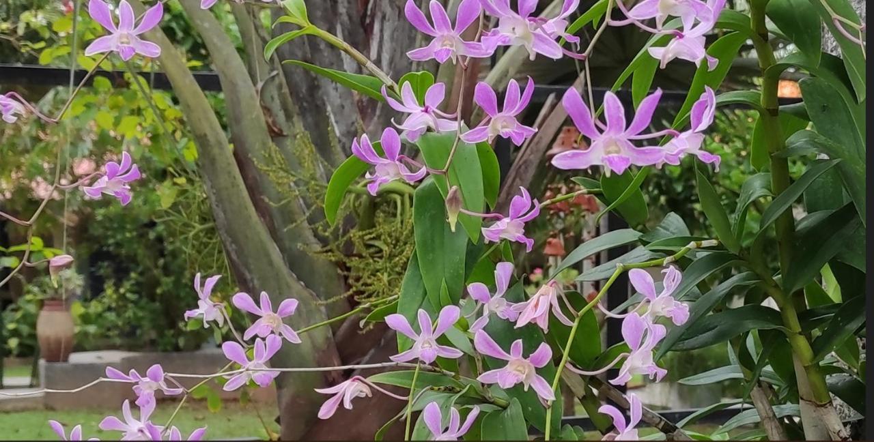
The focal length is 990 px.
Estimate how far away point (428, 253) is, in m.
0.646
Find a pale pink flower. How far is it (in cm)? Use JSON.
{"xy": [515, 365], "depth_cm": 60.8}
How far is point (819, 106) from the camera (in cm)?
72.3
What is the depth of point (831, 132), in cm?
71.7
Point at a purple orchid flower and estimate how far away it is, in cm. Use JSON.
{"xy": [612, 134], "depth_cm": 52.1}
